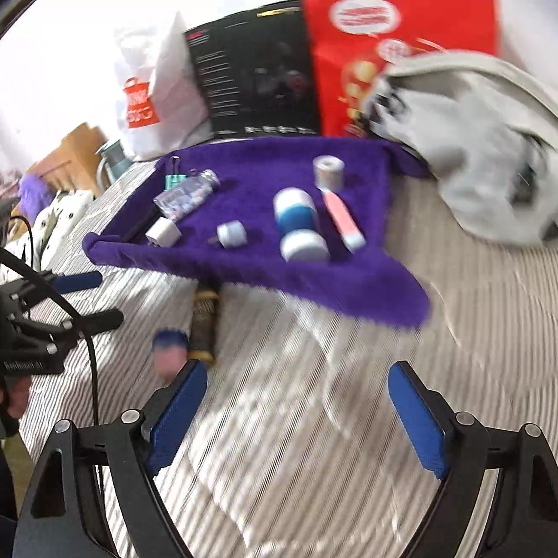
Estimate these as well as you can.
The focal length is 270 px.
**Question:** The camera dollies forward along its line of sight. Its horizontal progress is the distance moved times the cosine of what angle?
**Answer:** 53 deg

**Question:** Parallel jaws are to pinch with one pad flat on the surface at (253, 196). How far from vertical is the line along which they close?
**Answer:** 1 deg

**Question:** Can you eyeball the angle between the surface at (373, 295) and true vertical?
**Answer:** 26 deg

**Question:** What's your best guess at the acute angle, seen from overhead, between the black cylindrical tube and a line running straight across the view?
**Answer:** 89 deg

